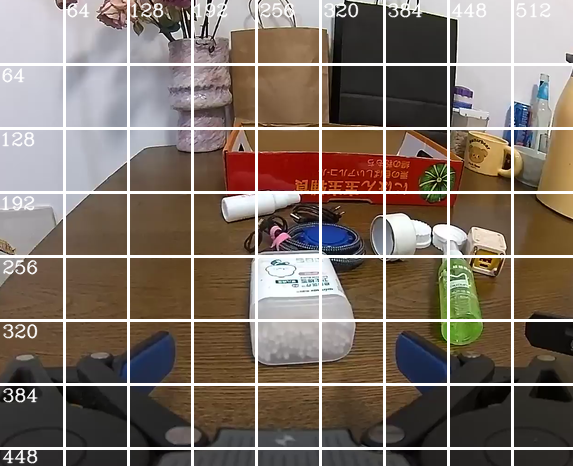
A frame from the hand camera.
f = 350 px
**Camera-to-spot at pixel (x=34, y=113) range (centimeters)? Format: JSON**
{"result_cm": 72.5}

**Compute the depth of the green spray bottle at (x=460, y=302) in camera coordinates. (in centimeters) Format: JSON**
{"result_cm": 23.2}

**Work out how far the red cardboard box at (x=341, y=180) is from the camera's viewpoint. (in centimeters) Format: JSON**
{"result_cm": 44.4}

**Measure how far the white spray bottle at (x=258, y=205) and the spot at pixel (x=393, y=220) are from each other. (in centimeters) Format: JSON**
{"result_cm": 16.2}

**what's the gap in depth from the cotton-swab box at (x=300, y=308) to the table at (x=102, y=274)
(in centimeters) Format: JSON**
{"result_cm": 9.7}

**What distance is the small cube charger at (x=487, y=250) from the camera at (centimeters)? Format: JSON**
{"result_cm": 30.5}

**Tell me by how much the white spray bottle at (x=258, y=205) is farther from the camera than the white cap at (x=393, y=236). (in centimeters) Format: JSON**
{"result_cm": 9.3}

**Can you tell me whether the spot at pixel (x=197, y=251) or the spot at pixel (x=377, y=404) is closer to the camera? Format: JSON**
{"result": "spot at pixel (x=377, y=404)"}

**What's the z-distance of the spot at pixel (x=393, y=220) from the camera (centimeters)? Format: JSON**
{"result_cm": 31.7}

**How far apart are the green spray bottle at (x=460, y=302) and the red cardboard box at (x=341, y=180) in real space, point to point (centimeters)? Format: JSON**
{"result_cm": 25.0}

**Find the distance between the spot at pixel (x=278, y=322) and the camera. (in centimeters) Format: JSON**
{"result_cm": 20.5}

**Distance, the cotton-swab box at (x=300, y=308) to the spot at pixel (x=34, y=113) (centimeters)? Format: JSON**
{"result_cm": 94.8}

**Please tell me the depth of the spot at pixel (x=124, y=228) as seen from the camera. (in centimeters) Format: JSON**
{"result_cm": 39.1}

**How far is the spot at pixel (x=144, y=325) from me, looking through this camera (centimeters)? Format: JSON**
{"result_cm": 24.6}

